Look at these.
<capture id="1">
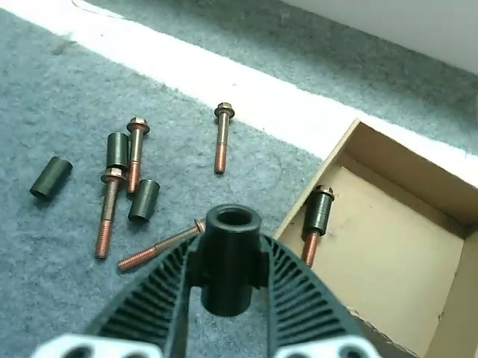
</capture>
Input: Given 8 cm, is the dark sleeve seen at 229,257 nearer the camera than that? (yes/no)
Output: No
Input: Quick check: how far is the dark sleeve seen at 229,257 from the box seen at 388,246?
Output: Looks like 23.2 cm.
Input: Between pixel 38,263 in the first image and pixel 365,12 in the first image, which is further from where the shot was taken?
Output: It would be pixel 365,12 in the first image.
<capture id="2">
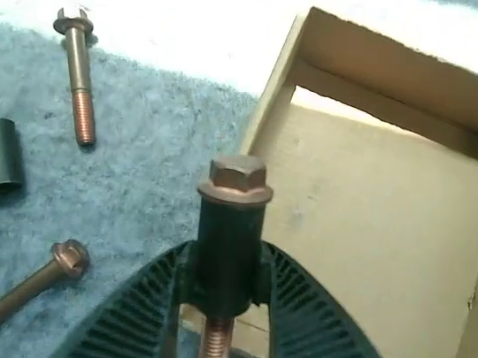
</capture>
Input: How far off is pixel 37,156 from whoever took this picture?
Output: Its depth is about 21.2 cm.
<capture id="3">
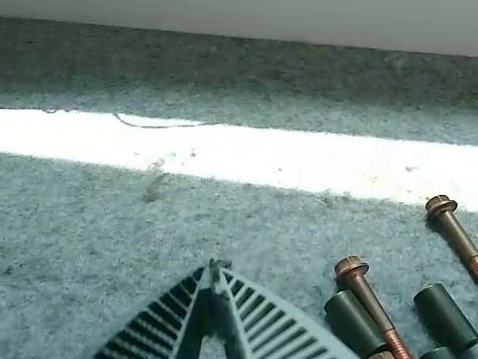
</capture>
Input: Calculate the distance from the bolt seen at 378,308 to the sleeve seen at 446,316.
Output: About 3.4 cm apart.
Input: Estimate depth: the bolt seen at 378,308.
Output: It's about 24.0 cm away.
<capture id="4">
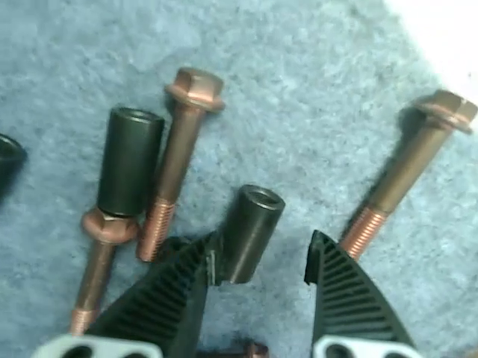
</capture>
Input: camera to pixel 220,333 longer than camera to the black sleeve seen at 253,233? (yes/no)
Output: Yes
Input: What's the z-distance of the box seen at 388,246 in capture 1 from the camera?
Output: Maybe 29.6 cm.
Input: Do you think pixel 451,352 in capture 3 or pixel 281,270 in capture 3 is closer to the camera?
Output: Pixel 451,352 in capture 3 is nearer the lens.
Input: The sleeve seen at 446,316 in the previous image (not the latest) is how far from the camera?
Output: About 23.4 cm from the camera.
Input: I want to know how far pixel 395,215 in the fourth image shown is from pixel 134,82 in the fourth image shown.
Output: That's roughly 11.0 cm.
